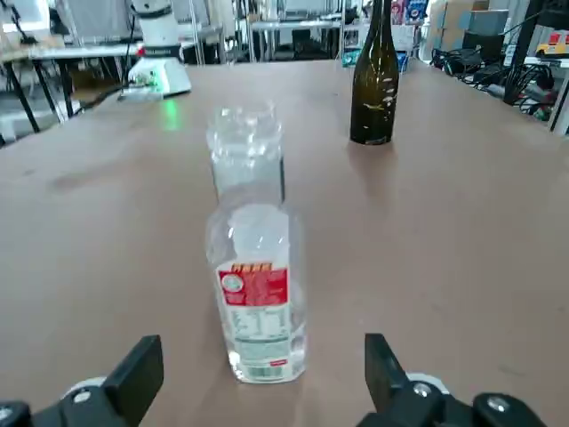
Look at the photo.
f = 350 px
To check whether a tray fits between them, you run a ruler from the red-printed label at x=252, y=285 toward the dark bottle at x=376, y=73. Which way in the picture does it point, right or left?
Right.
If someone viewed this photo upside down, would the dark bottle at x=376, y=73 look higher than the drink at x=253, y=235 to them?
No.
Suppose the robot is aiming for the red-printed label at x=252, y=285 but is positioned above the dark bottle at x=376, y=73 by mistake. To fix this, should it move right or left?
Left.
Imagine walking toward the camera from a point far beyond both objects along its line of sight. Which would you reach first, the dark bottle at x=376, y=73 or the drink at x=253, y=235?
The dark bottle.
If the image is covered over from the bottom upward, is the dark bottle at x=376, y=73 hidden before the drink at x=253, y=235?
No.
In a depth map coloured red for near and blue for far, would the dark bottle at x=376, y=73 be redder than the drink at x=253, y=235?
No.
